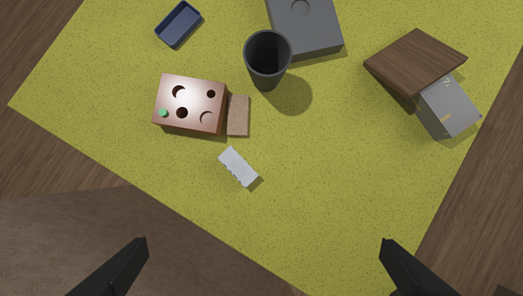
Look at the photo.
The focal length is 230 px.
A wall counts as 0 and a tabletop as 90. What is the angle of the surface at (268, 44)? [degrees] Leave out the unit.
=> 7
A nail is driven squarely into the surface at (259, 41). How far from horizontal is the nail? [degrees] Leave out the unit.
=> 6
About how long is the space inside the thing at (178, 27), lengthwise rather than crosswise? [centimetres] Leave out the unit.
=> 8.0
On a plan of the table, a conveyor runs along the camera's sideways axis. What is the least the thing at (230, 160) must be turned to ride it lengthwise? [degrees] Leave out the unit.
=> 46
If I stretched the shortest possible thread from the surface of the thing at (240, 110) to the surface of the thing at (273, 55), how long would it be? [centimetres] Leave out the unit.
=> 1.9
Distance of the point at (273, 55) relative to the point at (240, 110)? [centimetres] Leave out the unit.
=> 10.7
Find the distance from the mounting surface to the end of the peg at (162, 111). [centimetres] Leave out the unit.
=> 0.6
